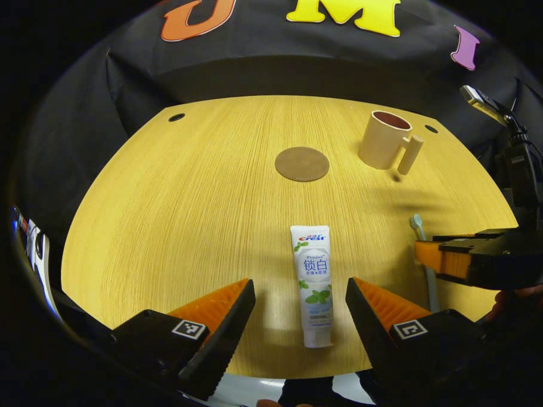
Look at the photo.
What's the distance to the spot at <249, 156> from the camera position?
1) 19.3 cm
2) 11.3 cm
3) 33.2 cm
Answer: 3) 33.2 cm
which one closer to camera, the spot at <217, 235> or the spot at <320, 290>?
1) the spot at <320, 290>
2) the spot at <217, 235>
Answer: 1) the spot at <320, 290>
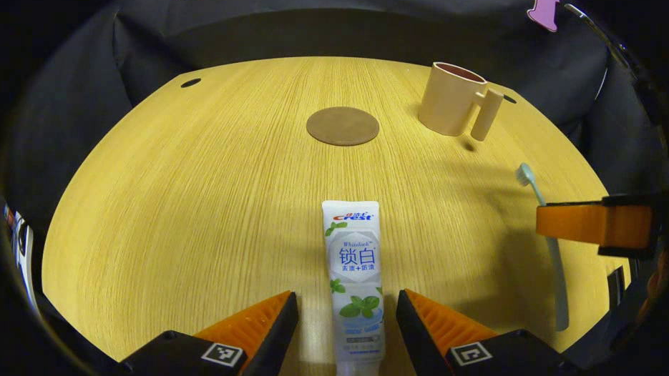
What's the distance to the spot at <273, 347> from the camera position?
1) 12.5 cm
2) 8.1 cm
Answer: 2) 8.1 cm
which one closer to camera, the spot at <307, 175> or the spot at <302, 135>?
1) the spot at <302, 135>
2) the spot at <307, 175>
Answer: 2) the spot at <307, 175>
